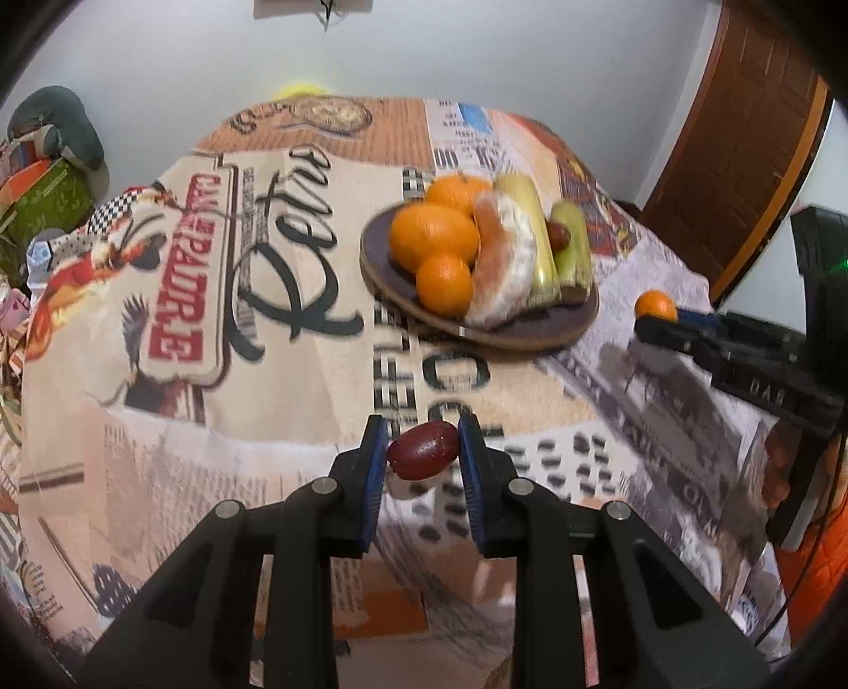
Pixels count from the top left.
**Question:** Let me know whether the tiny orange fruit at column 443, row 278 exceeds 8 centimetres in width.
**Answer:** No.

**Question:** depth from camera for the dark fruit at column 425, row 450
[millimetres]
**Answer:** That's 121 millimetres.

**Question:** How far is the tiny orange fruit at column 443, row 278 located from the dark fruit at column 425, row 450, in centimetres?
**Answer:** Around 9.8 centimetres, point to point.

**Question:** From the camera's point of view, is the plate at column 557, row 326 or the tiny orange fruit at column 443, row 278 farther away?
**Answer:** The plate is more distant.

